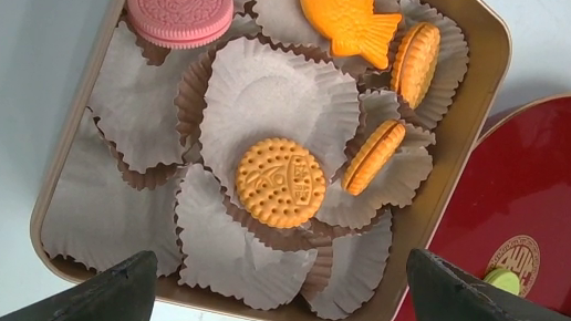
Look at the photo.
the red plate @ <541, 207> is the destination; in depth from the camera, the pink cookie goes farther
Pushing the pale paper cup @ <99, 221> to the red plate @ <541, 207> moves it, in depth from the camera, farther
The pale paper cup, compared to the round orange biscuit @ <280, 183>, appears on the left side in the image.
